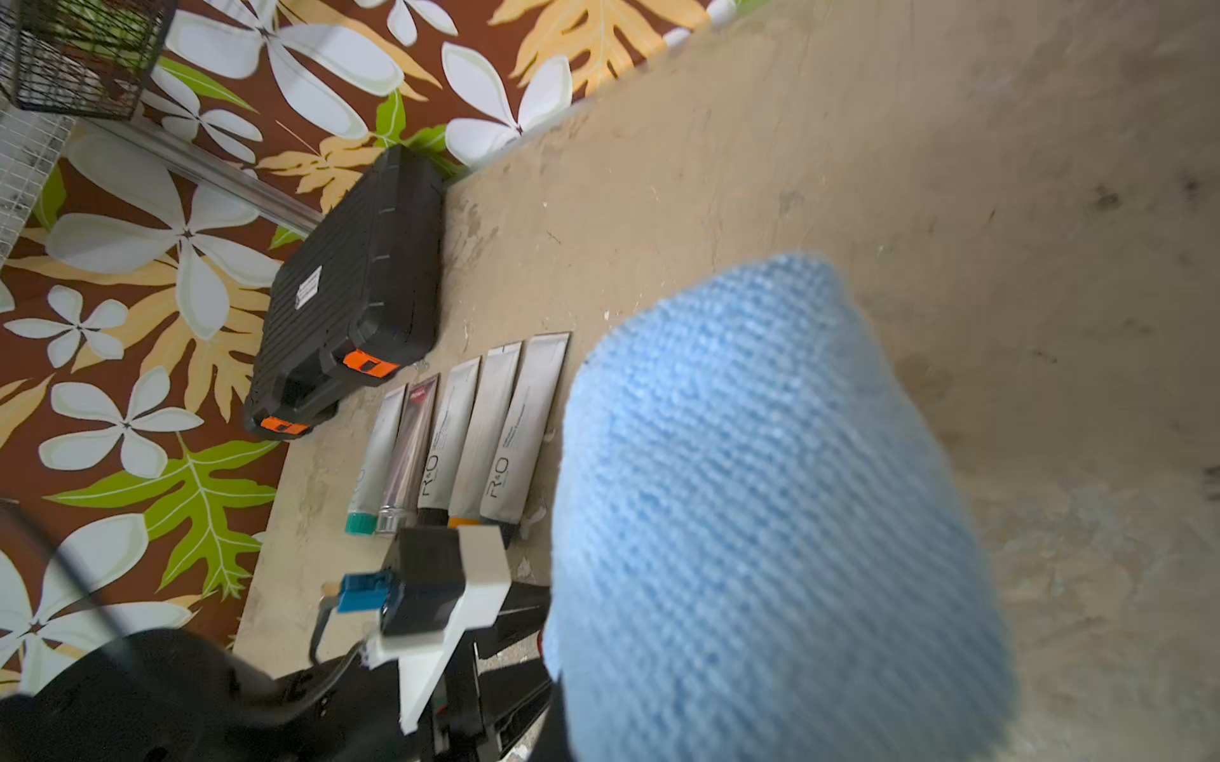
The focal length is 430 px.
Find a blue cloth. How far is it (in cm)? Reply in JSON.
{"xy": [743, 546], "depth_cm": 4.6}
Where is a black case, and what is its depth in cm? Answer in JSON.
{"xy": [349, 324], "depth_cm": 46.6}
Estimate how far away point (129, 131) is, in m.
0.592
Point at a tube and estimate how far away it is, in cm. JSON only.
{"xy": [417, 427], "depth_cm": 45.6}
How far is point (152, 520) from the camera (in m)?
0.599
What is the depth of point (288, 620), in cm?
54.4
